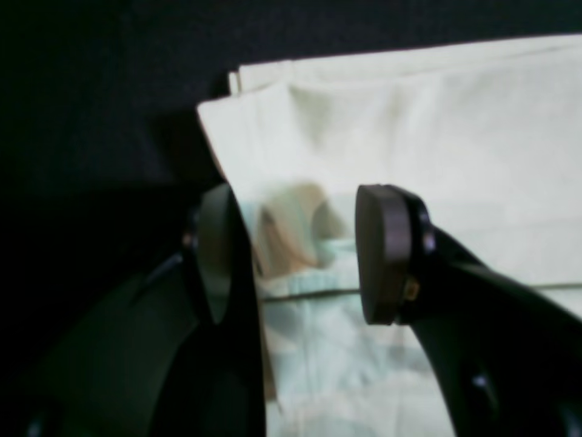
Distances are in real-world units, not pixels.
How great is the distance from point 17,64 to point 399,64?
158 millimetres

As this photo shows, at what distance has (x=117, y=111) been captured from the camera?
0.141 metres

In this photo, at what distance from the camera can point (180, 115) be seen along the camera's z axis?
139 millimetres

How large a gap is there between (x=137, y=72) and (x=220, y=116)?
0.142 feet

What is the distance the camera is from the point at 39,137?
14.9cm

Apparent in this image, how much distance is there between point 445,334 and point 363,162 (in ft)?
0.248

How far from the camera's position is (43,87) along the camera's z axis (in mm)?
143

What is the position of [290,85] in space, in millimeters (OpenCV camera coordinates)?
(0, -51, 128)

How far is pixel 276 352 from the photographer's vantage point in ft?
0.480

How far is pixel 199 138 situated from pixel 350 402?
5.53 inches

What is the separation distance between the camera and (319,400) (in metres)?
0.153

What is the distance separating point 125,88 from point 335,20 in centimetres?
8.8

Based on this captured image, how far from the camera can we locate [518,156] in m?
0.130

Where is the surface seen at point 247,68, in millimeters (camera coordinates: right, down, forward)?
(-17, -59, 130)

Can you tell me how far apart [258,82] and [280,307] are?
9.5cm

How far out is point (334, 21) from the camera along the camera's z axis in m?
0.124

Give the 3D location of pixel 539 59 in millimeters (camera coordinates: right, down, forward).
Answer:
(94, -60, 121)

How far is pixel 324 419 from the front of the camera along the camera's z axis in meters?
0.160
